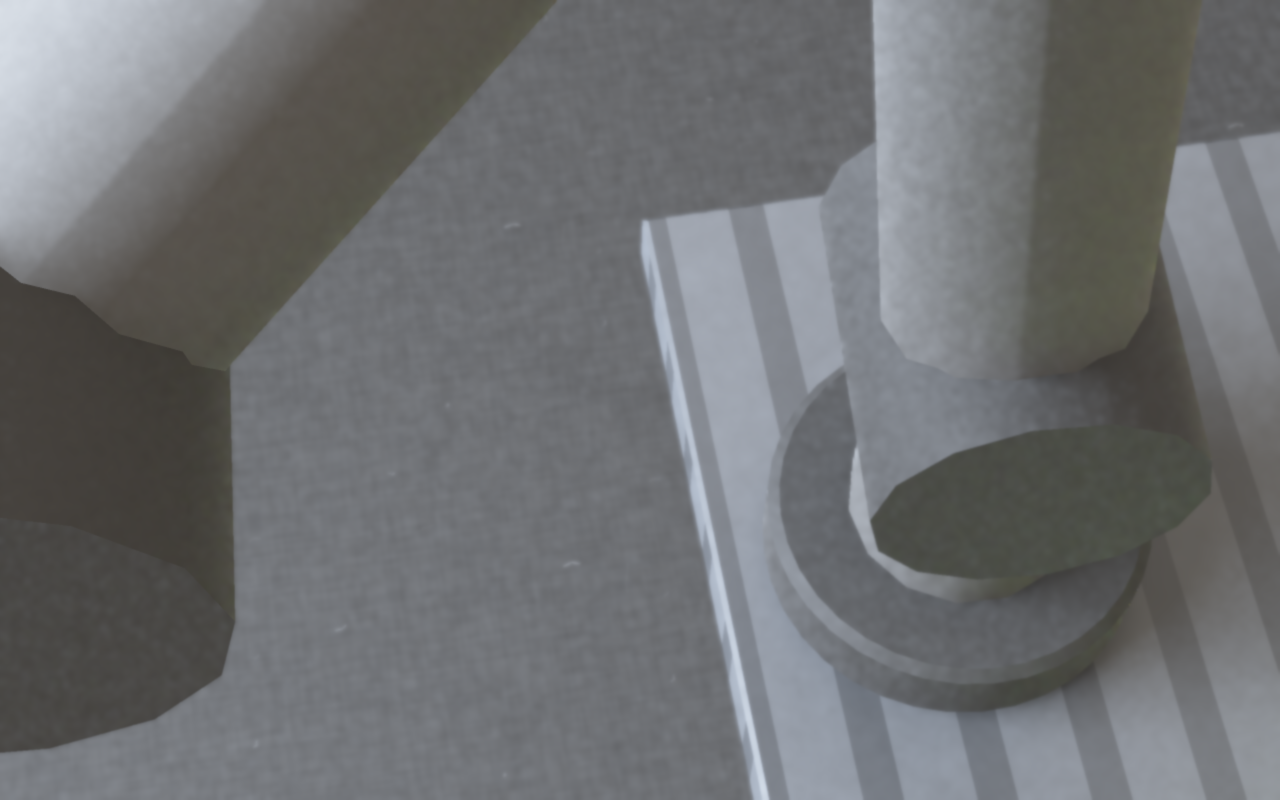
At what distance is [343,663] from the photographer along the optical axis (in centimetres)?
164.9

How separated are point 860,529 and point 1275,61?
1.212 meters

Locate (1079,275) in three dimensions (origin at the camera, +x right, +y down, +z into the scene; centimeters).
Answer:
(11.8, -3.3, 63.0)

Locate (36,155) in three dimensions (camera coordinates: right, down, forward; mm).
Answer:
(-95, -39, 372)

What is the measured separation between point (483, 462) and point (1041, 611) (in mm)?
943

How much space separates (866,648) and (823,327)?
0.151 metres

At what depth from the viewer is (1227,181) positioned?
94.7 centimetres

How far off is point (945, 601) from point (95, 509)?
494mm

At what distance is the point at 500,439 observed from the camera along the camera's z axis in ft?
5.692

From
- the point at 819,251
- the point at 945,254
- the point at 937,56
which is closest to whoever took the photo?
the point at 937,56

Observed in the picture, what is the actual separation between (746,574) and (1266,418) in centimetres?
21.0

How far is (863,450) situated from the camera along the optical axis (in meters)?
0.718

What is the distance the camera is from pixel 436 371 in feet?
5.779

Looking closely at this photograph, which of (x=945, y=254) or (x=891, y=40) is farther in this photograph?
(x=945, y=254)

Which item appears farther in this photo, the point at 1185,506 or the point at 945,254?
the point at 1185,506

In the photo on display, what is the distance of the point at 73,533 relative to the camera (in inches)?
14.28

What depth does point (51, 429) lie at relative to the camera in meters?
0.367

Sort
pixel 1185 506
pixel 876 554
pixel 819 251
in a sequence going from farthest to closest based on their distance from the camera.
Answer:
pixel 819 251, pixel 876 554, pixel 1185 506

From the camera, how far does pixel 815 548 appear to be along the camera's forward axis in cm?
82.8

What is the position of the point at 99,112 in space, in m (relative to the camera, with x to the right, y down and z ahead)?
(-0.085, -0.045, 0.370)

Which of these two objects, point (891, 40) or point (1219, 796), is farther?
point (1219, 796)

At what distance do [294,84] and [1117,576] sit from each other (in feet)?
1.693

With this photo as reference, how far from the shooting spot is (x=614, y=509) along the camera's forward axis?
5.607ft
